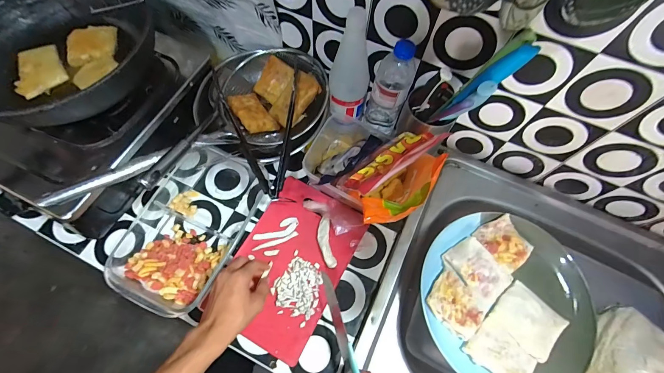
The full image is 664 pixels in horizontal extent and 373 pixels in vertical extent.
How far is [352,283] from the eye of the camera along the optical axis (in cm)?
52.6

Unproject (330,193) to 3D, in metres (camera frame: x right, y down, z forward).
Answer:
(-0.003, 0.014, 0.558)

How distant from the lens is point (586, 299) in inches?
18.27

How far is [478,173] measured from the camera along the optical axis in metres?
0.613

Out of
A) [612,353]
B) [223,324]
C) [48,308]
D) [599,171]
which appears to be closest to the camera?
[223,324]

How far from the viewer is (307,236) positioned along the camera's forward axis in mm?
553

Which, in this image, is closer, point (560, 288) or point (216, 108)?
point (560, 288)

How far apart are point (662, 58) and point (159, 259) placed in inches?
29.56

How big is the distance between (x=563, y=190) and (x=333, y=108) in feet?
1.565

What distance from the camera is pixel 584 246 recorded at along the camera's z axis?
0.572m

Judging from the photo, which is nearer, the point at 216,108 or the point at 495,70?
the point at 495,70

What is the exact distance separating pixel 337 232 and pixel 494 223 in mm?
266

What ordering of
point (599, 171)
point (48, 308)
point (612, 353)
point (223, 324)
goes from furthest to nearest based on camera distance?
point (48, 308), point (599, 171), point (612, 353), point (223, 324)

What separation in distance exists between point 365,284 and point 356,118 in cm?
31.8

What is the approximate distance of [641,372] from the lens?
0.408 metres

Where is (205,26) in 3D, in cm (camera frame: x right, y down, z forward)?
(-28.0, -35.6, 66.0)

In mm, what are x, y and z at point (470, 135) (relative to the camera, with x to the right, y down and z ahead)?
(269, -98, 578)

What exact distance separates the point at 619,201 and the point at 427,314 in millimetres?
432

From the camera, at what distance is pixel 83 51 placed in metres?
0.508

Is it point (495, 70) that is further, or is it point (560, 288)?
point (560, 288)

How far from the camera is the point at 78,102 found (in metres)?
0.399

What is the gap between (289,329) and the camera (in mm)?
488

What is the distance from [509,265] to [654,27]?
1.138 ft
